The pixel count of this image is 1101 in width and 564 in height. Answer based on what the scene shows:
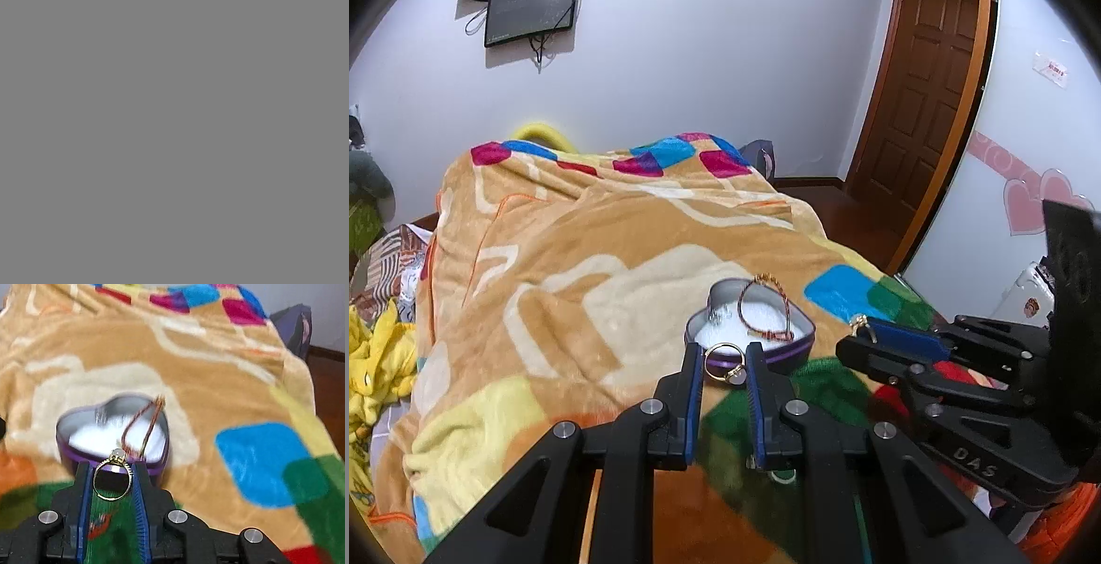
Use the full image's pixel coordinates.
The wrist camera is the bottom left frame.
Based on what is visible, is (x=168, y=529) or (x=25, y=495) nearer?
(x=168, y=529)

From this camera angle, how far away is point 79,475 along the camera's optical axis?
10.1 cm

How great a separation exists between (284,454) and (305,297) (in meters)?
1.49

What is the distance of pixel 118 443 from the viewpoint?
21.1 cm

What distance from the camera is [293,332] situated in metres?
1.15

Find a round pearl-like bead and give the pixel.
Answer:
[118, 455]

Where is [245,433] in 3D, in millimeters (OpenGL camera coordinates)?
(76, -10, -250)

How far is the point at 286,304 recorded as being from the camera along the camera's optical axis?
130.6 centimetres

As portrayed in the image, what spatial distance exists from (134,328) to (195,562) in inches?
13.67

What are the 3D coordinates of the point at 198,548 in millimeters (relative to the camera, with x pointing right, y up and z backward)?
(10, -37, -68)

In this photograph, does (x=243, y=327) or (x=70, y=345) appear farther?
(x=243, y=327)

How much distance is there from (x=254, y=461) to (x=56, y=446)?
7.37 inches

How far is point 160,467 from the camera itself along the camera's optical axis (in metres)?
0.18

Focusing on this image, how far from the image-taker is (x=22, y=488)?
0.18 metres

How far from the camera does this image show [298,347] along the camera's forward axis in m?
1.17

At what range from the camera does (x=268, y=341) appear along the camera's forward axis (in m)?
0.56

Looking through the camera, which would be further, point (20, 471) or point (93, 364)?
point (93, 364)

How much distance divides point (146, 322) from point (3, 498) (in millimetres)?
329
